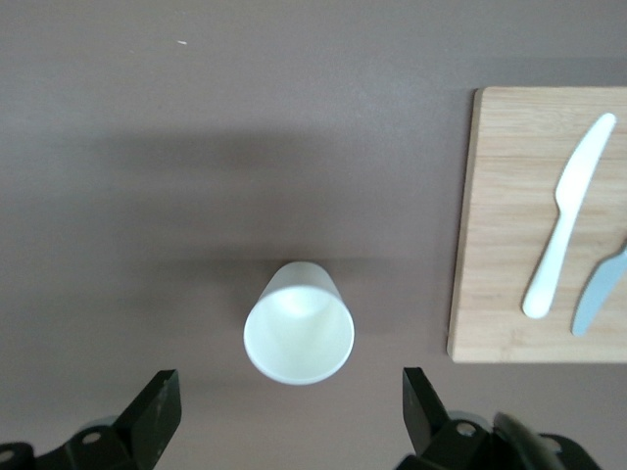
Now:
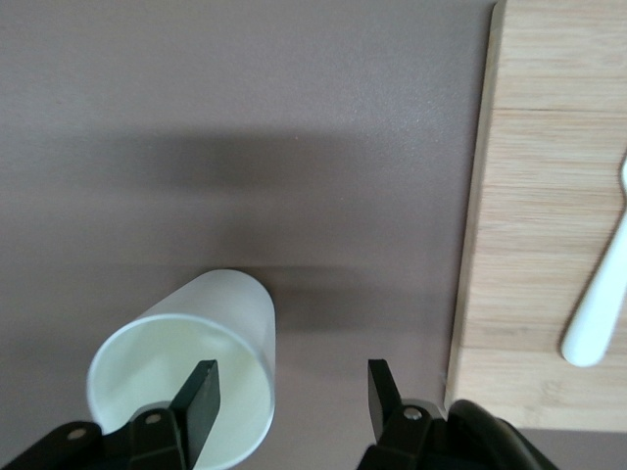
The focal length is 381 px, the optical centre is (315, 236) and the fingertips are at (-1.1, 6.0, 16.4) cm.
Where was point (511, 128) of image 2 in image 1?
[488, 168]
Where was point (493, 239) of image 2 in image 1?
[477, 237]
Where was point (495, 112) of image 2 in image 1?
[477, 158]
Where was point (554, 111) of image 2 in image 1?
[513, 157]
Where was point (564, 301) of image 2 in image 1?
[523, 276]
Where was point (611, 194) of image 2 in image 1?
[550, 207]
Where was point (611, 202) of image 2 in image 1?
[550, 212]
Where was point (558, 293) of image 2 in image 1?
[520, 271]
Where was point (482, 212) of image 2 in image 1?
[470, 220]
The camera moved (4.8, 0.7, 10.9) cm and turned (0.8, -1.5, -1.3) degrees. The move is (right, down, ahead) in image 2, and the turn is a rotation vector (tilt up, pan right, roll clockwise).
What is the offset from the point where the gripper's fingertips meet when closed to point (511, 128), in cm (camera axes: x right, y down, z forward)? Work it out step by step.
Match in image 1: (488, 168)
Lens distortion: small
Corrected for the turn = (488, 168) rotated by (-0.8, 1.5, 1.3) degrees = (501, 177)
Parallax in y = 177 − 128 = 49 px
Pixels from centre = 177 − 236 = -59 px
Depth = (focal length × move down − pixels from centre × move ahead) ÷ parallax = (381 × 0.7 − (-59) × 10.9) ÷ 49 = (266.7 − (-643.1)) ÷ 49 = 909.8 ÷ 49 = 18.6 cm
Right of the camera = (x − centre x) × depth ÷ focal length = (511 − 315) × 18.6 ÷ 381 = 9.6 cm
Down from the camera = (y − centre y) × depth ÷ focal length = (128 − 236) × 18.6 ÷ 381 = -5.3 cm
Offset = (right, down, depth) − fingertips = (9.6, -5.3, 18.6) − (-1.1, 6.0, 16.4) = (10.7, -11.3, 2.2) cm
Would closing now pinch that exact spot? no
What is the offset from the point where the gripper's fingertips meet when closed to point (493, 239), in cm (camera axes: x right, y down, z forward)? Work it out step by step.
Match in image 1: (477, 237)
Lens distortion: small
Corrected for the turn = (477, 237) rotated by (-0.8, 1.5, 1.3) degrees = (489, 246)
Parallax in y = 246 − 239 = 7 px, too small to triangulate
Depth by eye ≈ 20.1 cm
Right of the camera = (x − centre x) × depth ÷ focal length = (493 − 315) × 20.1 ÷ 381 = 9.4 cm
Down from the camera = (y − centre y) × depth ÷ focal length = (239 − 236) × 20.1 ÷ 381 = 0.2 cm
Offset = (right, down, depth) − fingertips = (9.4, 0.2, 20.1) − (-1.1, 6.0, 16.4) = (10.5, -5.8, 3.7) cm
Would closing now pinch that exact spot? no
